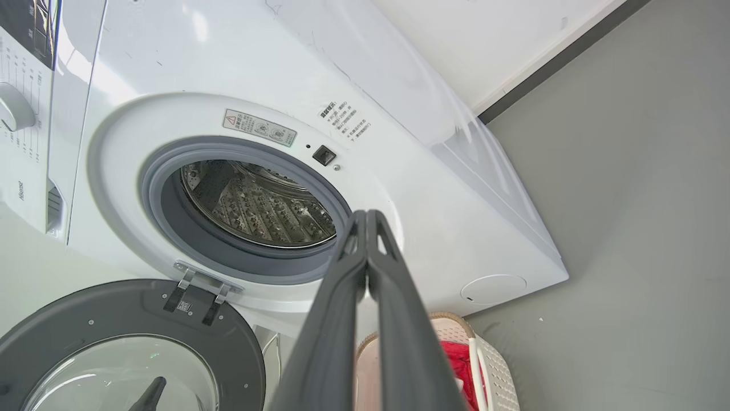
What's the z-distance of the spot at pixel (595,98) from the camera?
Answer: I'd say 65.3 cm.
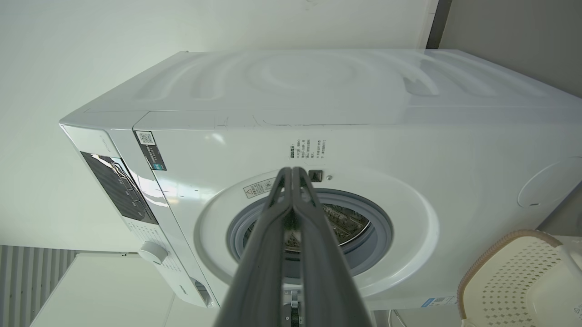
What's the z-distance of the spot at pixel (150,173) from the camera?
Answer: I'd say 33.5 cm.
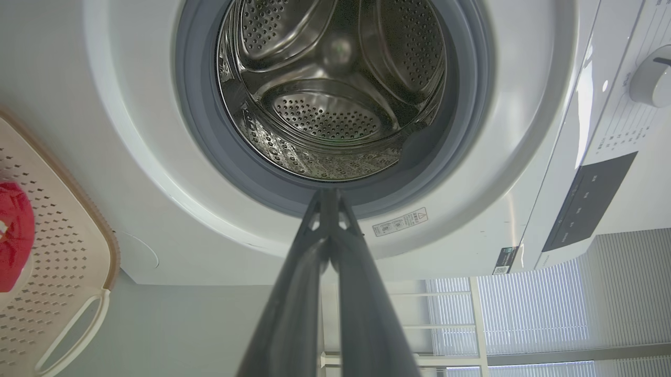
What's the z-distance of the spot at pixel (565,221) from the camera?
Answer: I'd say 35.2 cm.
